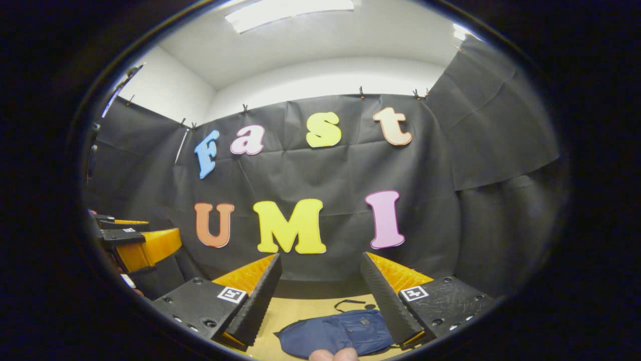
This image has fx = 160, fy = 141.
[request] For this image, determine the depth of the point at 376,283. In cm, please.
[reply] It's roughly 10.0 cm from the lens.
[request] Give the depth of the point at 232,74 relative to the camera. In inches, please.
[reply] It's 85.7 in away.
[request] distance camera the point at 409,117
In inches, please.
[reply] The point at 409,117 sits about 35.7 in away.
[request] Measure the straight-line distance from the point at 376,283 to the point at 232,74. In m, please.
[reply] About 3.820 m, straight-line.
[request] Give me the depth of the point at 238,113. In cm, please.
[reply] That's 108.0 cm.
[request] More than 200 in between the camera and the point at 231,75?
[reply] no
